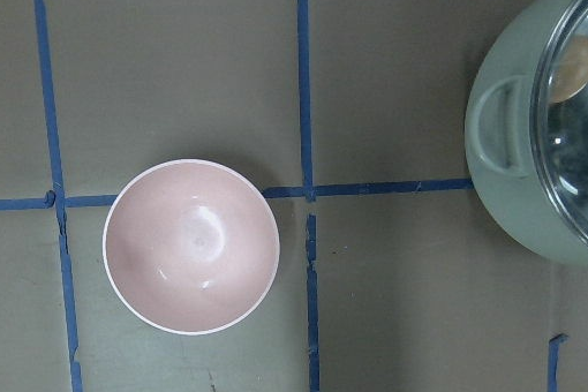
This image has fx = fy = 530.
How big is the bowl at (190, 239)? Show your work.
True size: about 14.9 cm
Edge pixels: (190, 159), (190, 334)
Apparent size = 334 - 159 = 175 px
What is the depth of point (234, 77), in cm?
49.3
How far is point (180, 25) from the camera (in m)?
0.486
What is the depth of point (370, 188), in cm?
50.8
